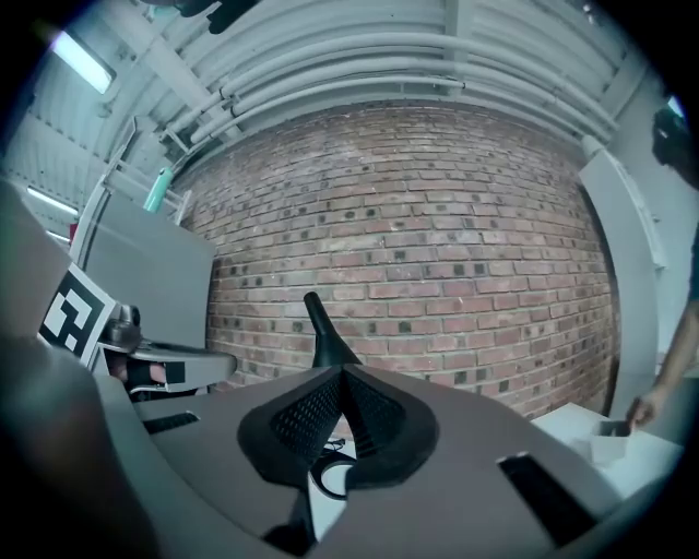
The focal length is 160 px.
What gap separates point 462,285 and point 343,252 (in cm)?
41.9

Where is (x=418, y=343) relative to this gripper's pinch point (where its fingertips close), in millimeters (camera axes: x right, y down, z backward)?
(224, 137, -366)

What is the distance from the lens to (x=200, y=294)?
54.1cm

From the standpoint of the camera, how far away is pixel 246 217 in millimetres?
697

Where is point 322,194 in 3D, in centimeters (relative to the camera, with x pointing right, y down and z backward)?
(-11.0, -36.6, -63.7)

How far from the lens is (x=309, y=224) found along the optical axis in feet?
2.032

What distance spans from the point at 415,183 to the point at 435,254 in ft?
1.010

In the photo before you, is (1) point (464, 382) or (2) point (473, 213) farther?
(2) point (473, 213)

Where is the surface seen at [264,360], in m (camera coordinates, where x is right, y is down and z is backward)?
(-0.318, 0.297, -0.550)

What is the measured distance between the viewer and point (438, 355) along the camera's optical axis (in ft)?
1.486

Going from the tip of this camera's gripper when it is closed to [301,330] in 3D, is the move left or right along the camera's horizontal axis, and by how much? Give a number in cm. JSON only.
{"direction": "left", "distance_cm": 15.6}

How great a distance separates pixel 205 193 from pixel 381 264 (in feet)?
4.124

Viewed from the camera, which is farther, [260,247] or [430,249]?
[260,247]

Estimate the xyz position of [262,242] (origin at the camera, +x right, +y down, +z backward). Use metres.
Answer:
(-0.368, -0.168, -0.647)

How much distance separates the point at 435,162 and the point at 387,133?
0.985 ft

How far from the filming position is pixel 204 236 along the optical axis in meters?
0.745

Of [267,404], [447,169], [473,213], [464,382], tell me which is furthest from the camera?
[447,169]

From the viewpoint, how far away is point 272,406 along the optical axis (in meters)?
0.055

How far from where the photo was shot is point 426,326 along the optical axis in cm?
47.7

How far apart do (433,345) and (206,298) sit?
0.881 metres

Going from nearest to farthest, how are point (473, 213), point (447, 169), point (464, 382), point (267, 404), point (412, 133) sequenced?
point (267, 404), point (464, 382), point (473, 213), point (447, 169), point (412, 133)

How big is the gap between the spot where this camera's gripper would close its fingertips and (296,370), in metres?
0.520

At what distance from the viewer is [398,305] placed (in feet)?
1.661

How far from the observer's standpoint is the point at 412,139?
2.046ft

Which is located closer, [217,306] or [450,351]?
[450,351]

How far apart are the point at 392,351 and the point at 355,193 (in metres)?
0.593

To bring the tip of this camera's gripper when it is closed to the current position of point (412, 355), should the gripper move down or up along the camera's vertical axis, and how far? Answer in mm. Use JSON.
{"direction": "down", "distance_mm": 174}
